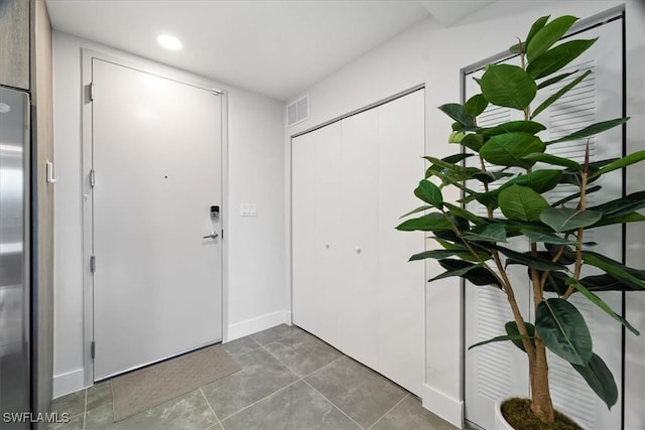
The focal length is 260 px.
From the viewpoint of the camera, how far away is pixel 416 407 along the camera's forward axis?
1.68 meters

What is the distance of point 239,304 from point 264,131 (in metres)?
1.85

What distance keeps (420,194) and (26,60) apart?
6.41 ft

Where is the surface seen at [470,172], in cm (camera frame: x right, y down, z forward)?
(60, -17, 105)

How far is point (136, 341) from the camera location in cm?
209

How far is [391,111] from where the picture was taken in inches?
75.5

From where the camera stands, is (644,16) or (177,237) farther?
(177,237)

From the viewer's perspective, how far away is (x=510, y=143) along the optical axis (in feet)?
2.60

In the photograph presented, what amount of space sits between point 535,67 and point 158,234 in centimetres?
258

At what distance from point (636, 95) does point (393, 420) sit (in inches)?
78.7

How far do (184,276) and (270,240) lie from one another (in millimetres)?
910

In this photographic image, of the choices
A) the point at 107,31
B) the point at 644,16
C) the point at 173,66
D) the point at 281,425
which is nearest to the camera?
the point at 644,16

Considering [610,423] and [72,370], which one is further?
[72,370]

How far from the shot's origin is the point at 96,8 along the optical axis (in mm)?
1629

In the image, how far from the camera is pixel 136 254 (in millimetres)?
2096

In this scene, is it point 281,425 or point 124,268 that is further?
point 124,268

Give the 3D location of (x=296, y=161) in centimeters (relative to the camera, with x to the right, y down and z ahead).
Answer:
(-28, -58, 282)

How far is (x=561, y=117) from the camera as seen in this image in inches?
47.9

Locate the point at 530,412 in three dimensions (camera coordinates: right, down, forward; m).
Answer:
(0.81, 0.77, 1.01)

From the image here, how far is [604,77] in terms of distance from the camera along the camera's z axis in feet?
3.65

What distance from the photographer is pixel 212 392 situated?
71.9 inches

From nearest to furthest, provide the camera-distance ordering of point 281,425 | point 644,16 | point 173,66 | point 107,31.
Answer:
point 644,16, point 281,425, point 107,31, point 173,66

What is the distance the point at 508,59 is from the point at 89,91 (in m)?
2.78
